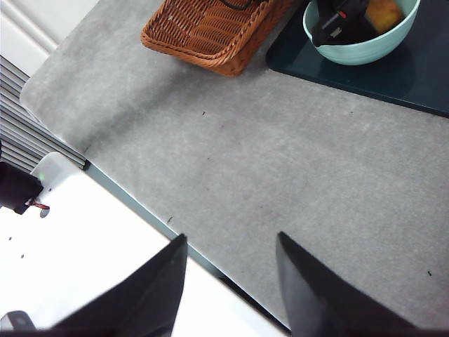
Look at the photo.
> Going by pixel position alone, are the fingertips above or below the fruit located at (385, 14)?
In the 2D image, the fingertips are below the fruit located at (385, 14).
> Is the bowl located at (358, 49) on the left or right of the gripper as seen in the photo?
right
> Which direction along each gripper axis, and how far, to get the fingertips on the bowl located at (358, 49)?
In the gripper's frame, the offset from the fingertips to the bowl located at (358, 49) is 5.0 in to the right, 2.6 in up and 9.2 in forward.
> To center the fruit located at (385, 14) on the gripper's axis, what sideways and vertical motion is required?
Move the gripper 6.4 in to the right and 4.0 in up.
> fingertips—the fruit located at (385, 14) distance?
13.0 in away.
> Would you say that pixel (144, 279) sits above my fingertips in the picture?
No.
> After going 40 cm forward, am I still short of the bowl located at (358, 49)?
No.
